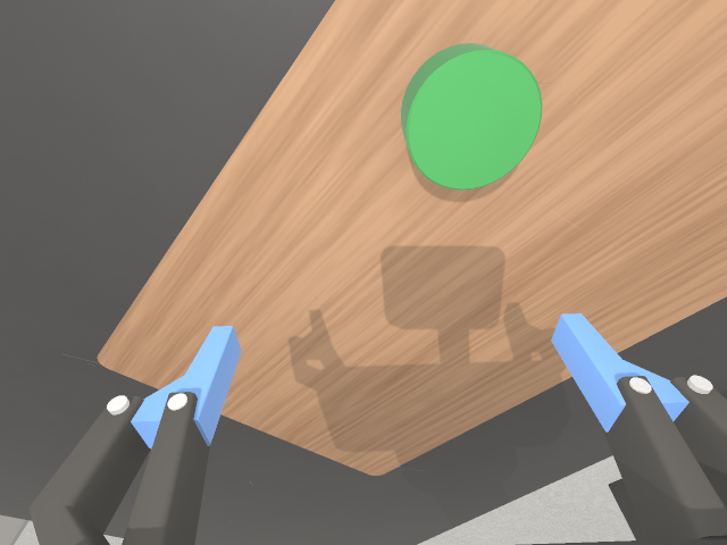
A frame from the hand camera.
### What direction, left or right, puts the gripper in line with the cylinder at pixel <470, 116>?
right

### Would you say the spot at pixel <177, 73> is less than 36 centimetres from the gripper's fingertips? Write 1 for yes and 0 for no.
1

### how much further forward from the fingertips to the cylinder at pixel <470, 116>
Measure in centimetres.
7

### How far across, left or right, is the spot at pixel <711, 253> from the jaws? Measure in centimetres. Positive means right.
+20

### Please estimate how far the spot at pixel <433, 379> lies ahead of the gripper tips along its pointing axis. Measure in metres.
0.10

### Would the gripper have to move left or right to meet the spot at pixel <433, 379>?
right

